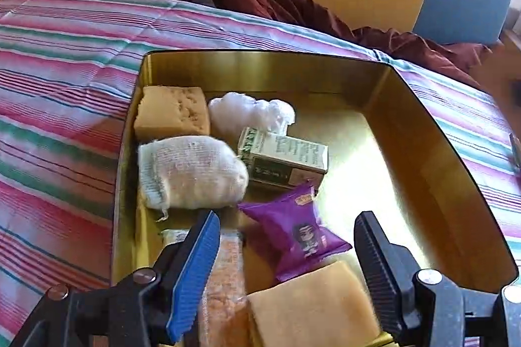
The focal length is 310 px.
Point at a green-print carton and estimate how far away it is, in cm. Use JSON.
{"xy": [288, 160], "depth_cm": 23.1}
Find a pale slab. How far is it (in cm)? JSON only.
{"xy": [313, 320], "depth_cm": 14.2}
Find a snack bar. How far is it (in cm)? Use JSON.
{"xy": [223, 300], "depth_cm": 15.4}
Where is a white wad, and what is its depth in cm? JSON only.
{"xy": [253, 110], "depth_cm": 25.7}
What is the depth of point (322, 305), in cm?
14.9
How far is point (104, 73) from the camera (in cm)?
30.4
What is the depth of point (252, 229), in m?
0.213
